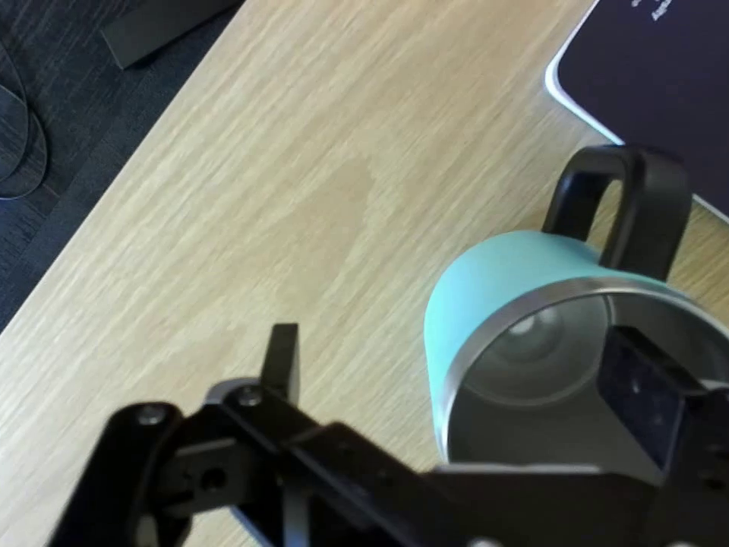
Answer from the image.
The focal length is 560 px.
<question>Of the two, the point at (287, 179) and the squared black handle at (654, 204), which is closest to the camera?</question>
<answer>the squared black handle at (654, 204)</answer>
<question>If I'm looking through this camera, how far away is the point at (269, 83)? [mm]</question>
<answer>253 millimeters</answer>
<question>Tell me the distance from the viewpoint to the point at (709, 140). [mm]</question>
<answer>236 millimeters</answer>
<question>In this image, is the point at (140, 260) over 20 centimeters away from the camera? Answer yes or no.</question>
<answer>yes</answer>
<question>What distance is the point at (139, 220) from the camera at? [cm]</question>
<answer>27.4 centimeters</answer>
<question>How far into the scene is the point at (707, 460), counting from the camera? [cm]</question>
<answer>9.1 centimeters</answer>
